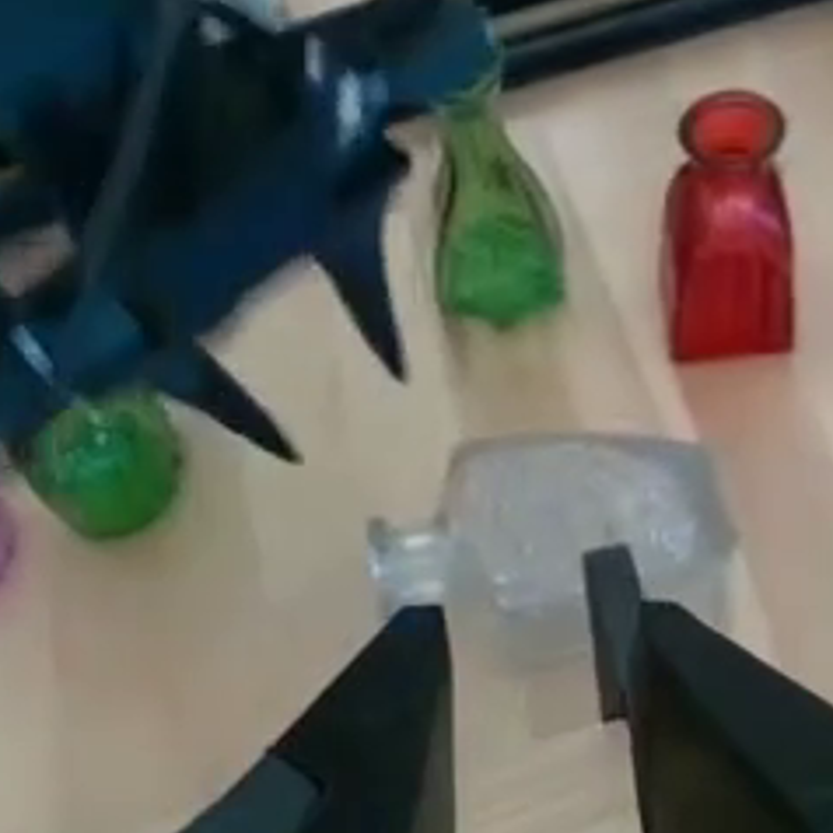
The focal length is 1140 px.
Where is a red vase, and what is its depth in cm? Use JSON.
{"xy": [733, 309], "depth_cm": 45.8}
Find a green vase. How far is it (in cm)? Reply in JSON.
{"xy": [103, 460], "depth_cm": 47.1}
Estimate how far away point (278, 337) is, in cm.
53.8
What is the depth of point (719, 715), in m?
0.08
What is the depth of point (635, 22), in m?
0.57
